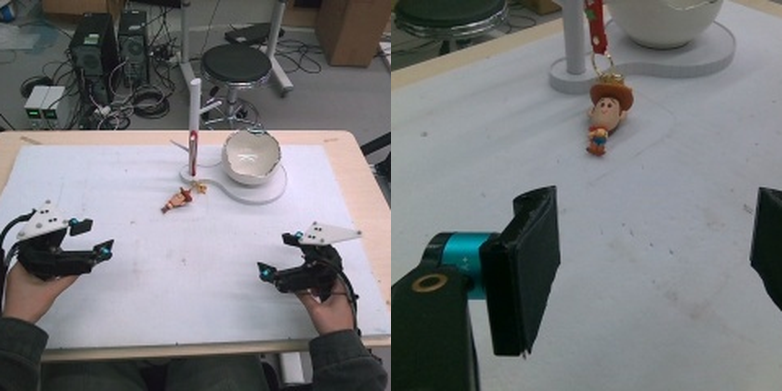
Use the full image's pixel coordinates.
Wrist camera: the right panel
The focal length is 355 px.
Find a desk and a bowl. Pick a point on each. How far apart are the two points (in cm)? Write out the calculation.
Desk: pixel (398, 178), depth ≈ 27.5 cm
Bowl: pixel (664, 20), depth ≈ 36.8 cm
Gap across the image ≈ 27.7 cm
Depth gap = 36.8 - 27.5 = 9.3 cm
Straight-line distance = √(gap across the image² + depth gap²) = √(27.7² + 9.3²) = 29.2 cm
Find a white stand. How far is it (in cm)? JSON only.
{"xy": [660, 62], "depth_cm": 39.2}
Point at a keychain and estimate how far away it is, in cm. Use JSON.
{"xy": [605, 114], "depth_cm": 30.8}
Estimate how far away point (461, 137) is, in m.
0.31
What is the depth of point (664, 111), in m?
0.35
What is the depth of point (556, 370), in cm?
18.4
